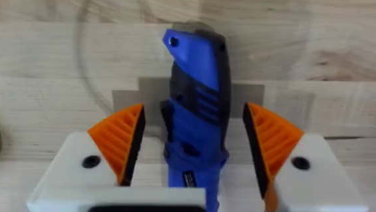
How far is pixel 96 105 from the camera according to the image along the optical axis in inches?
8.50

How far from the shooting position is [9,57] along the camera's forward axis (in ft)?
0.646

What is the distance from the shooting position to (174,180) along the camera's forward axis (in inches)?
8.06

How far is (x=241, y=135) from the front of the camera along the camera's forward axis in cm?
23.0

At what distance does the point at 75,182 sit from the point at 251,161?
0.166 meters

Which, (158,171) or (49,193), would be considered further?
(158,171)

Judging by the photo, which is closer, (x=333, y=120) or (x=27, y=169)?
(x=333, y=120)

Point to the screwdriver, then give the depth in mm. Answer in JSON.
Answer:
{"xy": [195, 104], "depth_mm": 174}

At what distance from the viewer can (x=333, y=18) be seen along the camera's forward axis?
182 mm

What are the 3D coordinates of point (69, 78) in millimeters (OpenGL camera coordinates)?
(-100, 24, -205)

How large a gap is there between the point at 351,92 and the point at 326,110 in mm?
26

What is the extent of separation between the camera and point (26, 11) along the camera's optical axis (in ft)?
0.594

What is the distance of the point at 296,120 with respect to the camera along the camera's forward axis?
0.729 ft

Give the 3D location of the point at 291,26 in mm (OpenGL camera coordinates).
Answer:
(81, 62, -185)

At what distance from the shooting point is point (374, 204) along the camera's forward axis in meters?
0.270

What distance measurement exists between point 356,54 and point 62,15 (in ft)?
0.771

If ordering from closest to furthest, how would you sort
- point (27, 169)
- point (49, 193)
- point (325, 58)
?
point (49, 193) < point (325, 58) < point (27, 169)

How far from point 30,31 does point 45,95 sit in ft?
0.178
